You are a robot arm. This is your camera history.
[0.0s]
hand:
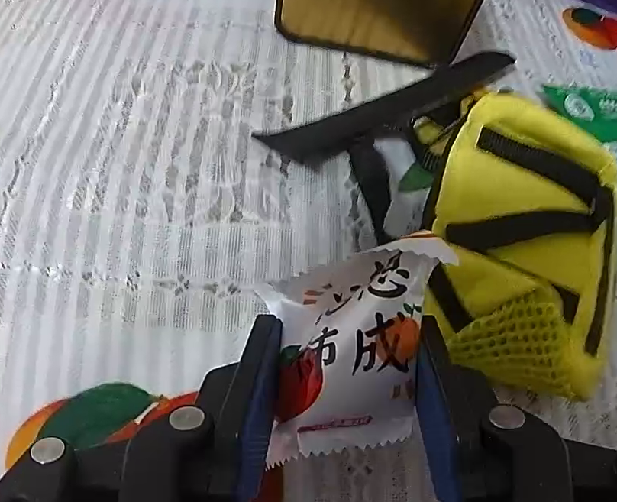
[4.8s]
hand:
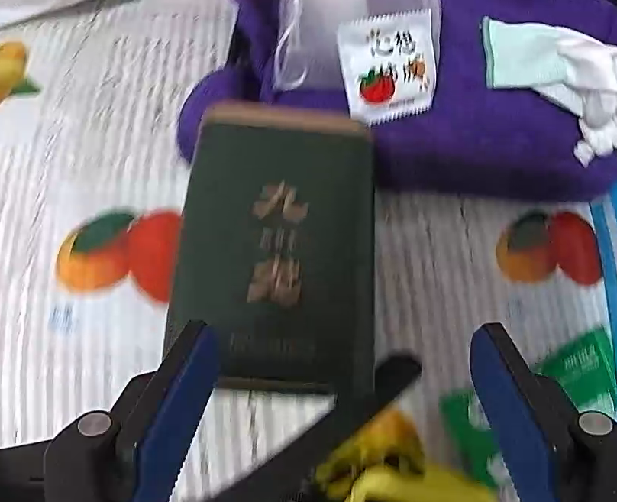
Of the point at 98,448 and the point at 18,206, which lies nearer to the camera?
the point at 98,448
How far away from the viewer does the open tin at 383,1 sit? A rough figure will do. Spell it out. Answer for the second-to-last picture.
one hundred sixty-six millimetres
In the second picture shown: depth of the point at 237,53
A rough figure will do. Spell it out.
two hundred forty-nine millimetres
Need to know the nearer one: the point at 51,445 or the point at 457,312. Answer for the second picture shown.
the point at 51,445
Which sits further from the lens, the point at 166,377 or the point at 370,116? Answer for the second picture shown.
the point at 370,116
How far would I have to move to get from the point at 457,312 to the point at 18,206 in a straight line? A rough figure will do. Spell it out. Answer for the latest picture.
two hundred fifty-five millimetres
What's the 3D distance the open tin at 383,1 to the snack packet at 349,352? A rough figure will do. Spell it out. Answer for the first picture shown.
one hundred thirty-seven millimetres
